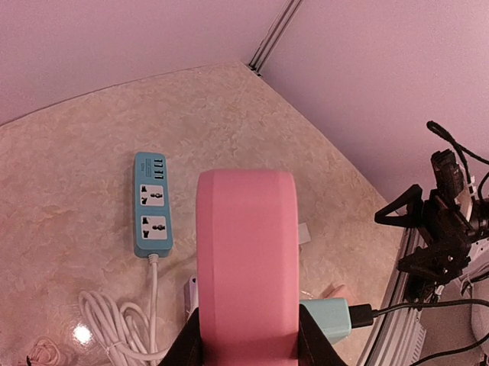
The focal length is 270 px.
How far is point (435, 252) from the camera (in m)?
0.24
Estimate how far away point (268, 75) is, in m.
0.85
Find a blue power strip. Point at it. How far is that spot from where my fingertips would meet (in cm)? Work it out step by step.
Where the fingertips would meet: pixel (248, 316), depth ≈ 9.4 cm
Blue power strip: pixel (153, 235), depth ≈ 32.9 cm
Forward = object depth − fingertip depth = 32.9 − 9.4 = 23.5 cm
Right of the fingertips ≈ -11.9 cm
Down from the fingertips ≈ 1.7 cm
Total distance = √(forward² + right² + down²) = √(23.5² + (-11.9)² + 1.7²) = 26.4 cm
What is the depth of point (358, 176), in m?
0.70
